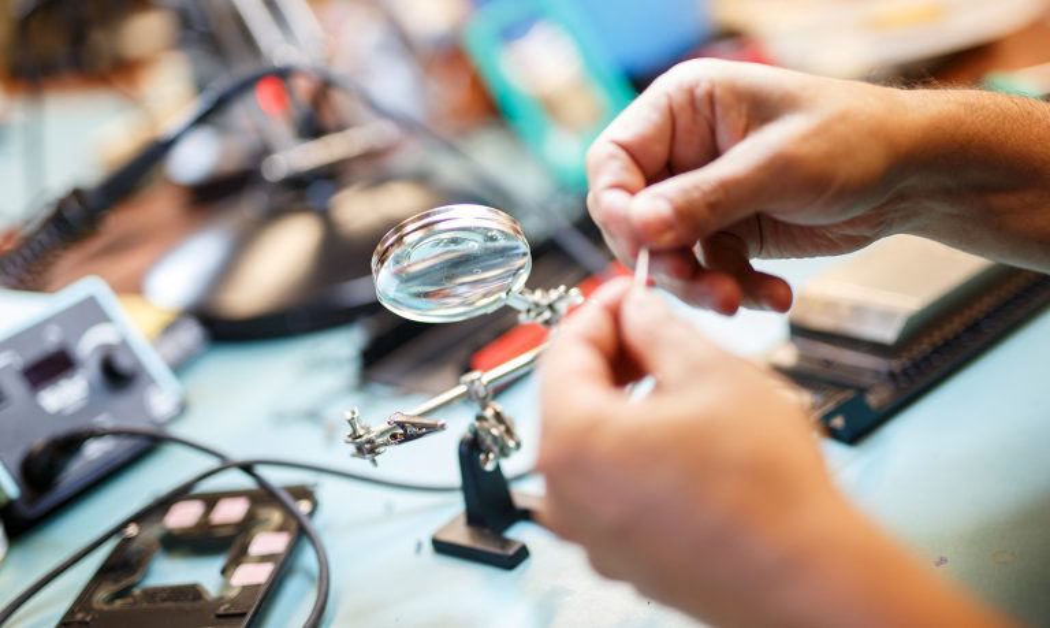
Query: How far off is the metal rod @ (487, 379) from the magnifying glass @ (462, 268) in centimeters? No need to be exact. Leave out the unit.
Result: 5
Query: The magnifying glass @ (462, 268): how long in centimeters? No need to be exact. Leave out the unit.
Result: 8
